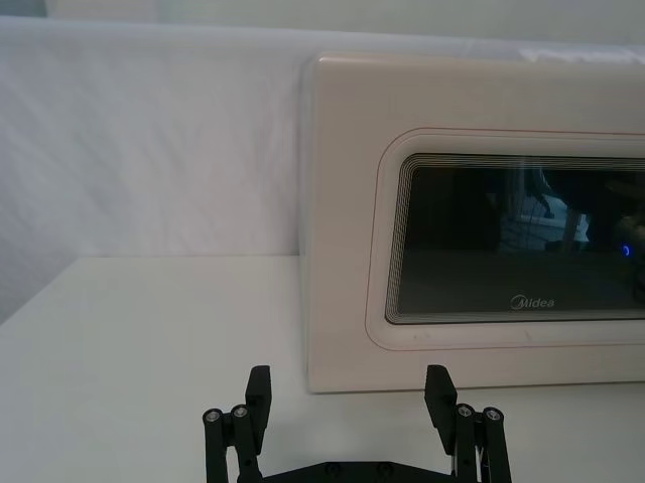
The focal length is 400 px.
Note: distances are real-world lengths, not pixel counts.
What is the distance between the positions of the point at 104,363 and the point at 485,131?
1.174 ft

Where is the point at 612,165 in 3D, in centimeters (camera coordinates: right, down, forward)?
(18.3, -4.9, 25.4)

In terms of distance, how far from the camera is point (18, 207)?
504 millimetres

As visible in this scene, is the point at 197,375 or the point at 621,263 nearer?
the point at 621,263

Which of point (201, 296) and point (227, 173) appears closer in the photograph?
point (201, 296)

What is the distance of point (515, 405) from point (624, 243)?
146mm

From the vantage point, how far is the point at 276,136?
0.505m

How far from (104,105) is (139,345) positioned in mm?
290

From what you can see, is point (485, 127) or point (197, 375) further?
point (197, 375)

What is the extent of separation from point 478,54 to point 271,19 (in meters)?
0.279

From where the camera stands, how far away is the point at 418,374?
12.10 inches

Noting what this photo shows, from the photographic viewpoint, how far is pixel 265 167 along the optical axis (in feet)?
1.705

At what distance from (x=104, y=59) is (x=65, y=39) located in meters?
0.043

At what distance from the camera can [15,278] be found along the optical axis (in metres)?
0.539

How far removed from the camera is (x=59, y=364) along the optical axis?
0.346 m

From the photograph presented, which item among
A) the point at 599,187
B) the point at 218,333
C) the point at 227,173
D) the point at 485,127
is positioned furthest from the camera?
the point at 227,173

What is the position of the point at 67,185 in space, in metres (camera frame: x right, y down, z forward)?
(-0.328, -0.071, 0.501)

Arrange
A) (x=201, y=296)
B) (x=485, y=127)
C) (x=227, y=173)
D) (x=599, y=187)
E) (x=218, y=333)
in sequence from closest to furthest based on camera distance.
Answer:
(x=485, y=127) < (x=599, y=187) < (x=218, y=333) < (x=201, y=296) < (x=227, y=173)

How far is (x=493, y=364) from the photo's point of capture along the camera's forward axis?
308 millimetres

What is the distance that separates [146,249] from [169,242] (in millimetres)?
33

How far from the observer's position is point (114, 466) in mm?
267

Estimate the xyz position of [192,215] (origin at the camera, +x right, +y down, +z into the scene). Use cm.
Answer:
(-17.8, -3.5, 53.5)

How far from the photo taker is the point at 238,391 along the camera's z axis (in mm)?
334
